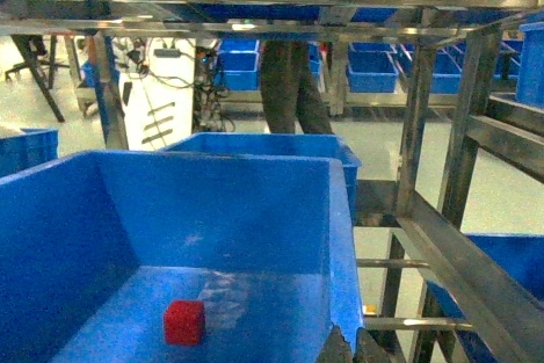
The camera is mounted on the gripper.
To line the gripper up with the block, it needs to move 14.2 centimeters left.
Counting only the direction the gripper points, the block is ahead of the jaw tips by 30.0 centimeters.
